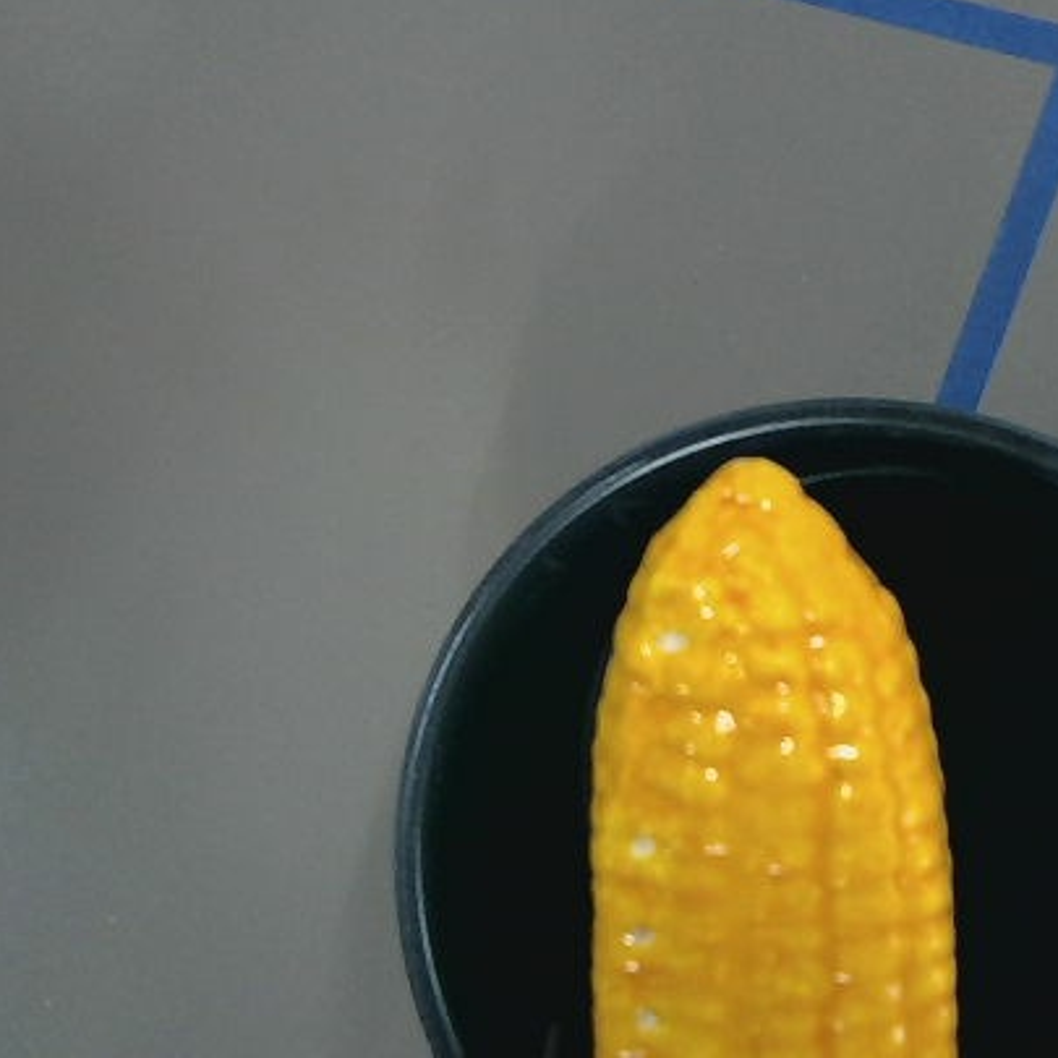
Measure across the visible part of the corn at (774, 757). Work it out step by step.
True size ≈ 5.5 cm
Edge pixels: (594, 757), (936, 757)
Size in pixels = 936 - 594 = 342 px
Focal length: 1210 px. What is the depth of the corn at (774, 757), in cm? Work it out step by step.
Depth = focal length * true size / size in pixels = 1210 * 5.5 / 342 = 19.5 cm
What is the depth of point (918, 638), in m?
0.29
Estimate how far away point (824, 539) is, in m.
0.20
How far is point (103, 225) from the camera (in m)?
0.36
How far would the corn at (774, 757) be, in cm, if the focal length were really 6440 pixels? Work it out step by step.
Depth = focal length * true size / size in pixels = 6440 * 5.5 / 342 = 103.6 cm
